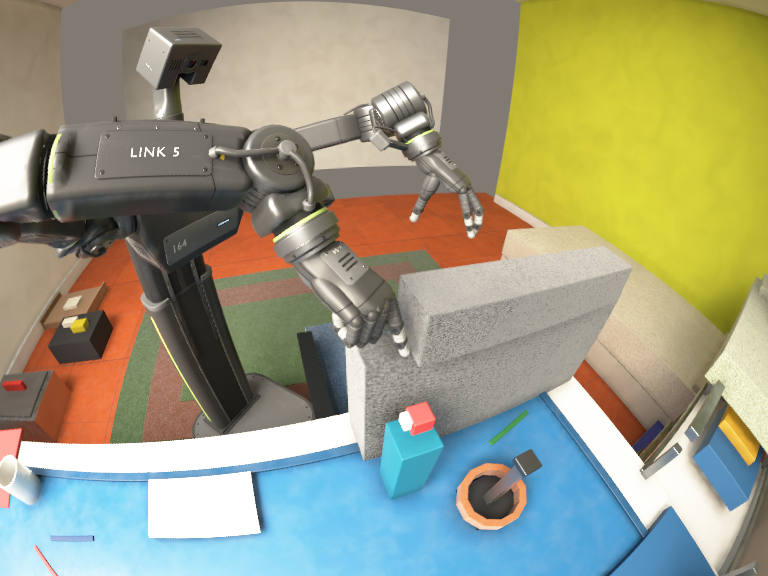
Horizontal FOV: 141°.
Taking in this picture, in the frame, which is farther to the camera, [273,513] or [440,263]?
[440,263]

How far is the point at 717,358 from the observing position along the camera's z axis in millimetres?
443

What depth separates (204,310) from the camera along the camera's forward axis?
815 millimetres

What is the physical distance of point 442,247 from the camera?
288.6cm

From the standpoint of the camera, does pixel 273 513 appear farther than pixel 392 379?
Yes

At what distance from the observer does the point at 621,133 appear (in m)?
2.105

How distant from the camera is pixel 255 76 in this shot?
3796 mm

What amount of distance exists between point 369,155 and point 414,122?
5.310m

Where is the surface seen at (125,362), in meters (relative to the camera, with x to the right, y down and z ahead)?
(-1.656, 0.477, 1.471)

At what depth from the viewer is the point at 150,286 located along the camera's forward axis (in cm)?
63.1

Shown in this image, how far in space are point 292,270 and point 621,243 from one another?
3.080 meters

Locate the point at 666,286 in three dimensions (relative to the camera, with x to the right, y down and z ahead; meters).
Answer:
(2.363, -0.013, 1.846)

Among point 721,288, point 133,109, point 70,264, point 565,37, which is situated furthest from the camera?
point 133,109

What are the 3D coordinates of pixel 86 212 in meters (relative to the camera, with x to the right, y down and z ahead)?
(-0.225, -0.057, 0.154)

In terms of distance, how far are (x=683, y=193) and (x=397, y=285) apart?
2622mm

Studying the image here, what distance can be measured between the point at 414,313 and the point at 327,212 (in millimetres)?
148

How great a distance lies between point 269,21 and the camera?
3316mm

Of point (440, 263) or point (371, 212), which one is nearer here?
point (440, 263)

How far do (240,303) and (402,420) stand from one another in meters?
1.968

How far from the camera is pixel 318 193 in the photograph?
0.264m

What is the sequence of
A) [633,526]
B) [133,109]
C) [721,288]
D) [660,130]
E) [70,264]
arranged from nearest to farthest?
[633,526] → [721,288] → [660,130] → [70,264] → [133,109]

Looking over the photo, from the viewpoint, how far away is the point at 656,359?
1.230 metres

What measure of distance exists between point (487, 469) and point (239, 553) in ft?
1.486
